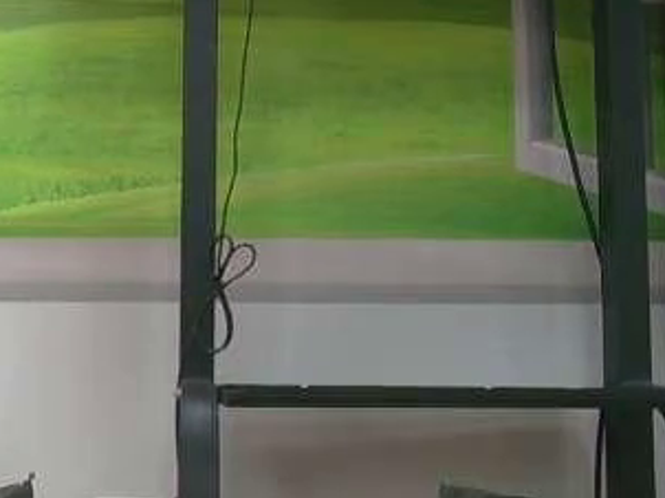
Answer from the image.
> Tell me the distance between the camera and the point at column 234, row 120.
1147 millimeters
> Tell me the distance between the camera and the point at column 531, row 87.
1215 millimeters
> Tell me the distance between the camera and the point at column 567, row 157.
1210 millimeters
